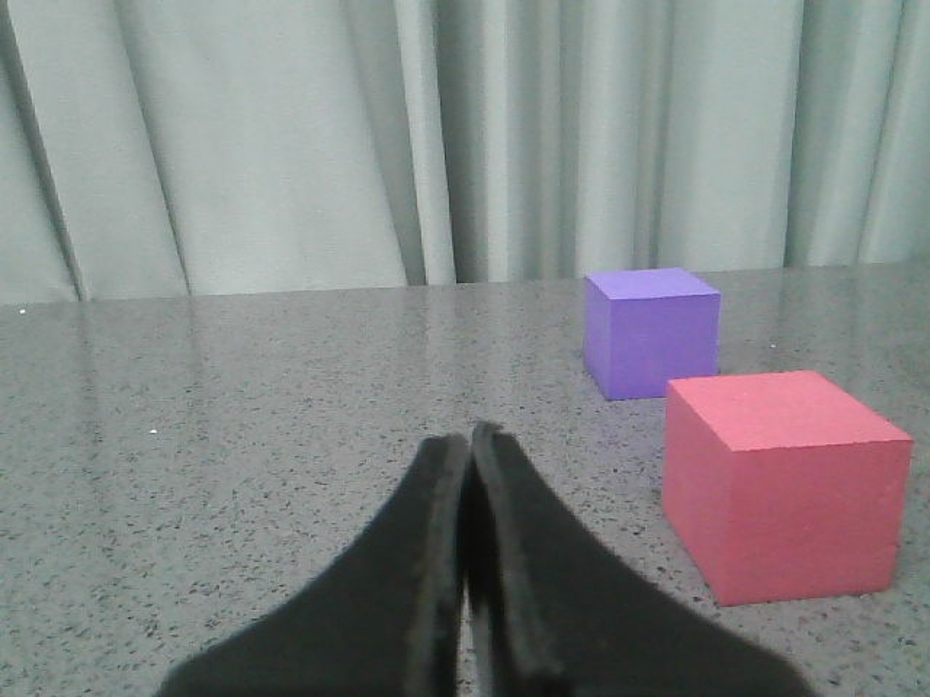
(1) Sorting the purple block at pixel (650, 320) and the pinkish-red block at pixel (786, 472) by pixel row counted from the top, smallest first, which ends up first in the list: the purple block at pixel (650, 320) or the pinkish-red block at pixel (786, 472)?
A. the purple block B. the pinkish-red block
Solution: A.
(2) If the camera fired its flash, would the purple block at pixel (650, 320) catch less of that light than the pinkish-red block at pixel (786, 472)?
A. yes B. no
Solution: A.
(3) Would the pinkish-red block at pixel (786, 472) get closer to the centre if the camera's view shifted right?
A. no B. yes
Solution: B.
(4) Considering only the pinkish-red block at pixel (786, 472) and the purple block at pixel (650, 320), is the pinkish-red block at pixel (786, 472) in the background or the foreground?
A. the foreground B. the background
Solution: A.
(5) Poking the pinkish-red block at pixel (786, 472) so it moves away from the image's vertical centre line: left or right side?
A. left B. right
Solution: A.
